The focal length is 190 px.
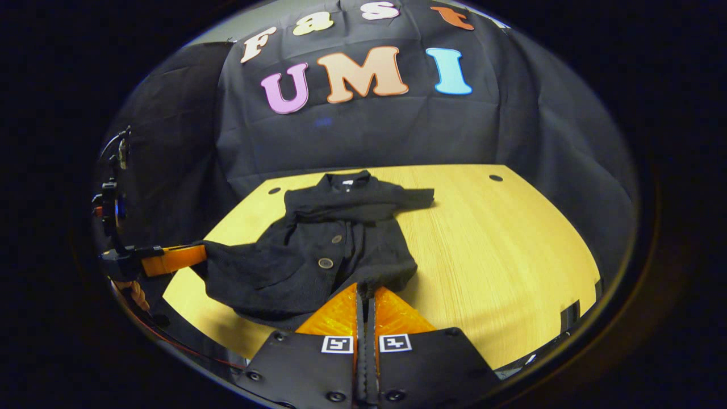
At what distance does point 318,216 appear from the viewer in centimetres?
40.3

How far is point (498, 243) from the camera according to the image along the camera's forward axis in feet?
0.961

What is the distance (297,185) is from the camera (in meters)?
0.643

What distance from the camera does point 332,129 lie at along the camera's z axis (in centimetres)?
75.1

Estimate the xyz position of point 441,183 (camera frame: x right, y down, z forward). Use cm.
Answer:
(24.9, -13.3, 52.3)

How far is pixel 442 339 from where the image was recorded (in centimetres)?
6.2

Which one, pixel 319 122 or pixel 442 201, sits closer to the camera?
pixel 442 201

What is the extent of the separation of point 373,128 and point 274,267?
0.717 meters

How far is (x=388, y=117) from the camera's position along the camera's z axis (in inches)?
26.22

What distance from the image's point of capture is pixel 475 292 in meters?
0.226

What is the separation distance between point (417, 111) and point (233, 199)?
48.04 inches

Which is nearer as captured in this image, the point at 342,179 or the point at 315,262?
the point at 315,262

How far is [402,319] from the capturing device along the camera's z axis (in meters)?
0.093

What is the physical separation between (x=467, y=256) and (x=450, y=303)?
10.8 cm

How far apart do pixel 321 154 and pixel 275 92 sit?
1.570 ft

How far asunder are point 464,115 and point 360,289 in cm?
81.4

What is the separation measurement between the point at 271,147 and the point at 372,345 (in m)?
1.053

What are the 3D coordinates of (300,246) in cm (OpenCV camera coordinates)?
(-11.4, 5.3, 34.4)

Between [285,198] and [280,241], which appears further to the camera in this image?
[285,198]

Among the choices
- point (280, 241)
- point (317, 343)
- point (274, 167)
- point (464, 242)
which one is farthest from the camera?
point (274, 167)

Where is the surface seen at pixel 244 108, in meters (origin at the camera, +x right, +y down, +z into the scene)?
(-0.640, -0.712, 0.700)

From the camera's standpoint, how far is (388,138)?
726 millimetres

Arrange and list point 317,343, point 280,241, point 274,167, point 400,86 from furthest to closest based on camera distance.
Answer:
point 274,167
point 400,86
point 280,241
point 317,343
